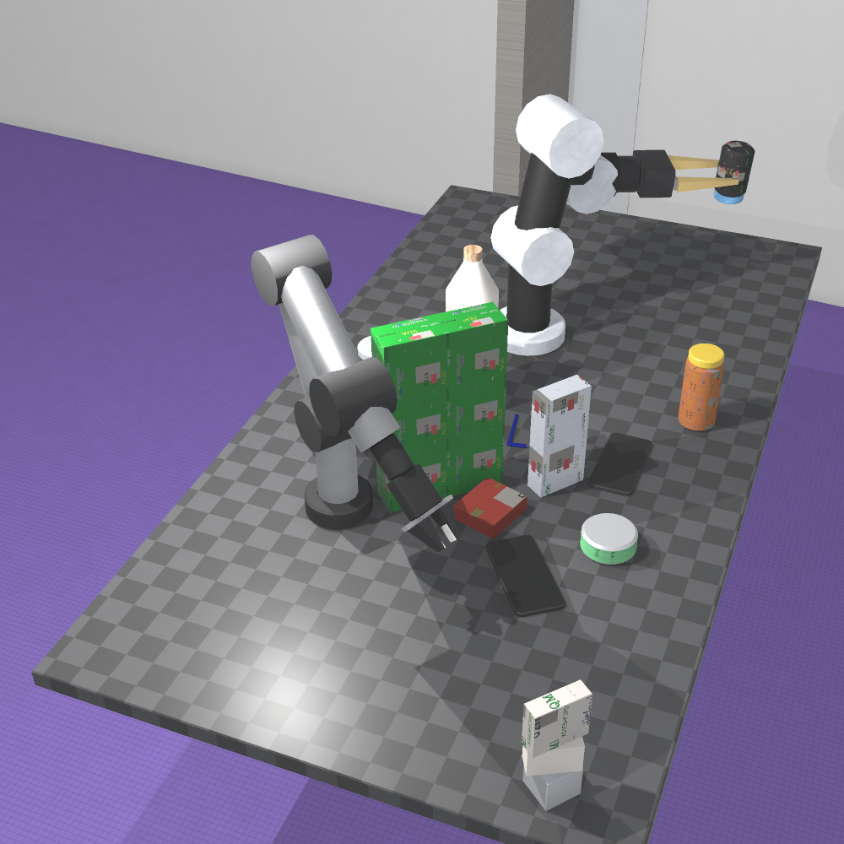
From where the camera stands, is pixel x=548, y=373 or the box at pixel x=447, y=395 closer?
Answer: The box at pixel x=447, y=395.
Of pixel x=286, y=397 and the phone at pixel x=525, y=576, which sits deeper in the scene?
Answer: Pixel x=286, y=397.
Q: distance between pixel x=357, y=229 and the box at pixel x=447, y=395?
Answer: 9.1 feet.
